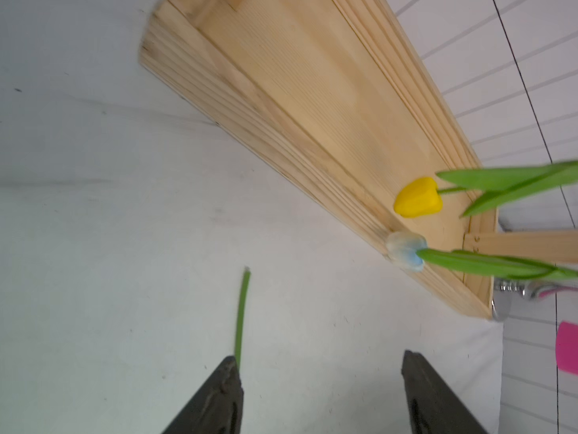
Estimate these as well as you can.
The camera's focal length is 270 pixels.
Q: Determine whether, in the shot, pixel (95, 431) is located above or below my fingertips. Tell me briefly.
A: Pixel (95, 431) appears below the fingertips in the shot.
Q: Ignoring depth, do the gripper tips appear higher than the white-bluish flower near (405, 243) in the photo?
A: No.
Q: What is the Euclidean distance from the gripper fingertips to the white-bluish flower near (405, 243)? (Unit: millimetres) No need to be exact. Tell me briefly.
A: The gap is 197 mm.
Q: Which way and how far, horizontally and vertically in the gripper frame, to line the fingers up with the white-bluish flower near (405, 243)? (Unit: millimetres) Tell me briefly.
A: Shift 92 mm to the right and 59 mm down.
